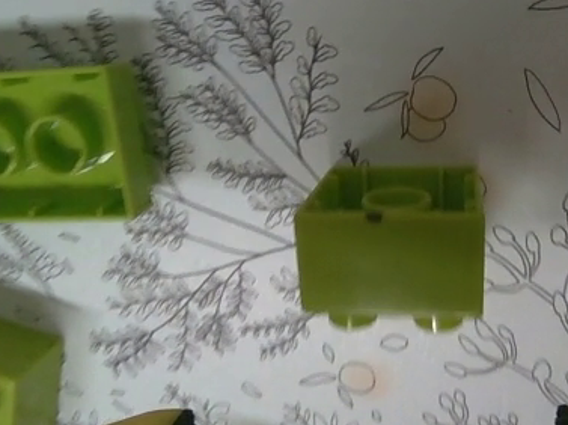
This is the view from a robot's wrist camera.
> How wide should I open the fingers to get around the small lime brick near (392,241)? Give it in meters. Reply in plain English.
Side to side, the width of the small lime brick near (392,241) is about 0.031 meters.
